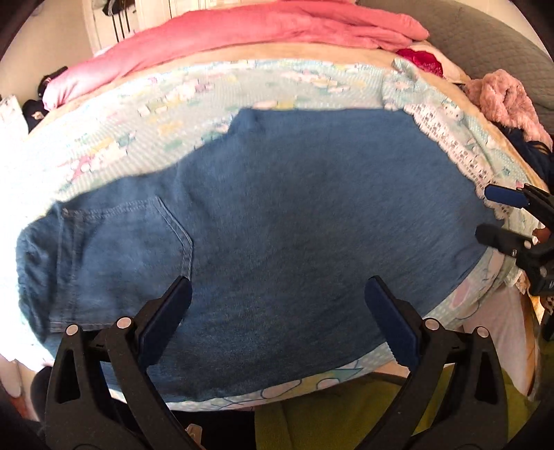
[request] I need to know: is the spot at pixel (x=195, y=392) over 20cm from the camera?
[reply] No
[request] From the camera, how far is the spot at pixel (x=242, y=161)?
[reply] I'd estimate 16.5cm.
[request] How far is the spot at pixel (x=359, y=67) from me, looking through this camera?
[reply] Around 36.5cm.
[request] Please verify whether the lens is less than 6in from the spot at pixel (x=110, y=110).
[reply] No
